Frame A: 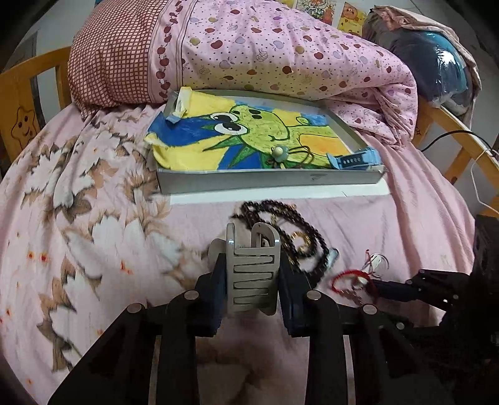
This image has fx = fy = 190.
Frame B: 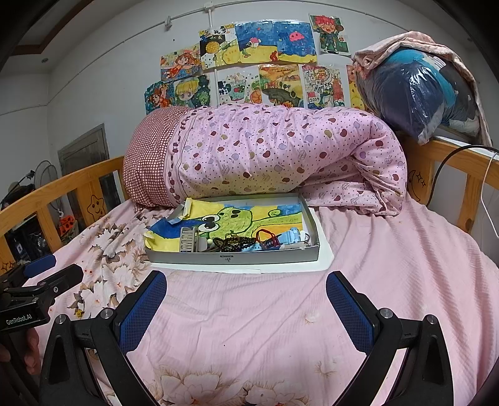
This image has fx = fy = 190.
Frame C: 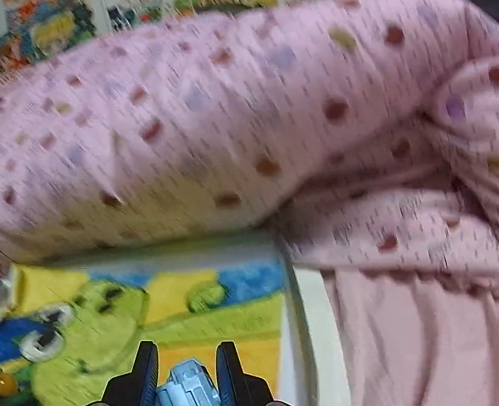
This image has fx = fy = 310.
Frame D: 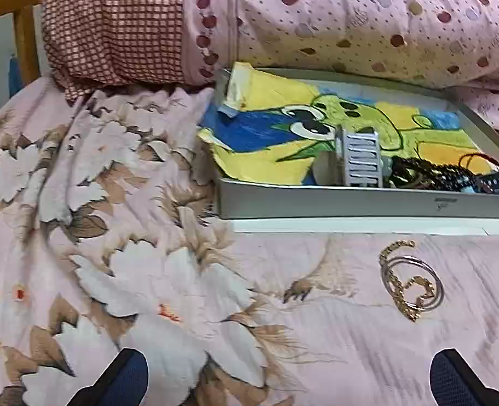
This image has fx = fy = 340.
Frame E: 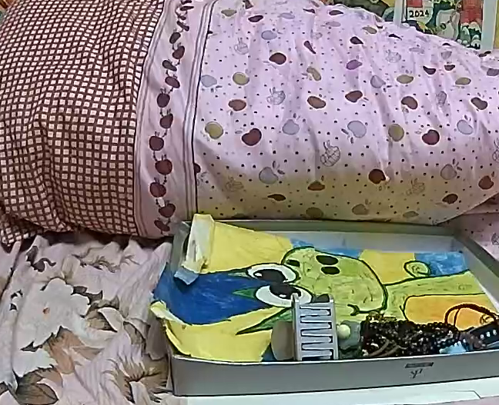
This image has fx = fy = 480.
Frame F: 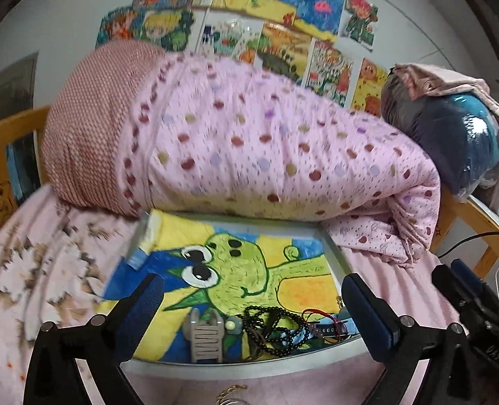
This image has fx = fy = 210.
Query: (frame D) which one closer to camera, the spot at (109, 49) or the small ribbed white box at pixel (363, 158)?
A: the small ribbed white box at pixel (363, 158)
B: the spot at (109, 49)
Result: A
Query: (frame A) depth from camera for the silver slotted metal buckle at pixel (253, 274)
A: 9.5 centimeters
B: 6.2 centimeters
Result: A
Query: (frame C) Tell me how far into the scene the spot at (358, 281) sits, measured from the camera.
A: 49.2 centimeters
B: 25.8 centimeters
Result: B
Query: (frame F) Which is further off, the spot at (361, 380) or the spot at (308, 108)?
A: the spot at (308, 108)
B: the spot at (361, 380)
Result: A
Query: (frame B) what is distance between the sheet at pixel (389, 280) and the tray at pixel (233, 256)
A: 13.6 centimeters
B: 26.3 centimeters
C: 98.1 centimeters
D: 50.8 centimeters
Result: B
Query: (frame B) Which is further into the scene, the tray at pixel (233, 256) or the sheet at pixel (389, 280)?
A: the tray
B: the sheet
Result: A
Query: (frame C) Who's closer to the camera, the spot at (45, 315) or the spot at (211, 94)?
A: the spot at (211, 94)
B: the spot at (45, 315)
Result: A
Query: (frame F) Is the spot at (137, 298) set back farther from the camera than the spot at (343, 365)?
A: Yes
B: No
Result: B
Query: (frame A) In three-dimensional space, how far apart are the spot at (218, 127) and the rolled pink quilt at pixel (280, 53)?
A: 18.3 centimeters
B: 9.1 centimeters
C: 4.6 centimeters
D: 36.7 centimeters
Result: A
